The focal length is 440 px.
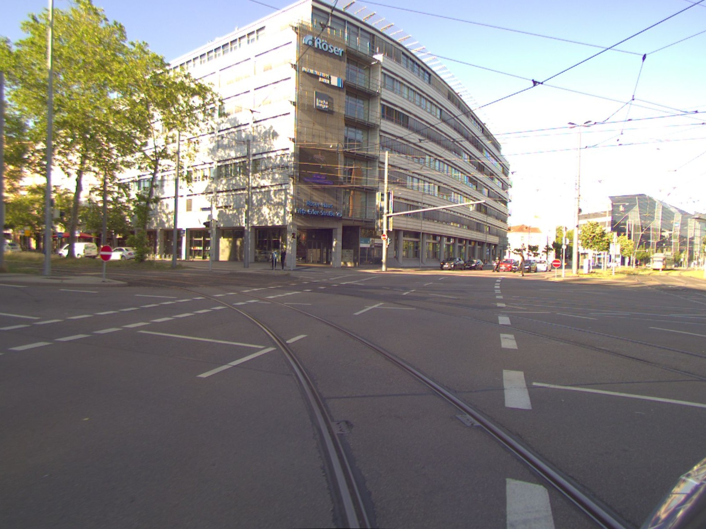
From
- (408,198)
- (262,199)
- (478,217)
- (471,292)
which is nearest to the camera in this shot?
(471,292)

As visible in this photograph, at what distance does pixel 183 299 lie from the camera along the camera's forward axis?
489 inches

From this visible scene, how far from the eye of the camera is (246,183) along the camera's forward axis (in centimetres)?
3852

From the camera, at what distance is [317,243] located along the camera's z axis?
49.7 metres

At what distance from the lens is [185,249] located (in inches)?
2047

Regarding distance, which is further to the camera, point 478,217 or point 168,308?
point 478,217

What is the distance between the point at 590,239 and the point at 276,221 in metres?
35.6

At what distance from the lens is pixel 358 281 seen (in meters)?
21.8

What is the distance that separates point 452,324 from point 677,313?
7.82 meters

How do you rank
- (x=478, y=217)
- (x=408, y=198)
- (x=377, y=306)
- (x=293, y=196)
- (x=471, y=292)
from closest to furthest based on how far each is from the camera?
(x=377, y=306)
(x=471, y=292)
(x=293, y=196)
(x=408, y=198)
(x=478, y=217)

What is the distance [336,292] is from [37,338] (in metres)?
9.95

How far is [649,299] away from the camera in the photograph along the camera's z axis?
16668 mm

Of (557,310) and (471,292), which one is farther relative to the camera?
(471,292)

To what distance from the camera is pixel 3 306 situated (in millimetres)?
10451

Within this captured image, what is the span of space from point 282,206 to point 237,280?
22.4 metres

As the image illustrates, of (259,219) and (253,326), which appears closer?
(253,326)

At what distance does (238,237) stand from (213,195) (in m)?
5.30

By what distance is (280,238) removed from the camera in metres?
45.6

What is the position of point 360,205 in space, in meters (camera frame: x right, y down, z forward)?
(0.83, -6.29, 48.04)

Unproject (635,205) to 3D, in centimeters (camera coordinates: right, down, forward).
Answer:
(2265, -457, 3571)

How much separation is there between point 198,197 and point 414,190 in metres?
25.1

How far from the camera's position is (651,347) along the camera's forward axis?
757 cm

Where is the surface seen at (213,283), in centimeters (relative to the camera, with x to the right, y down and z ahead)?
(-589, 75, 1835)
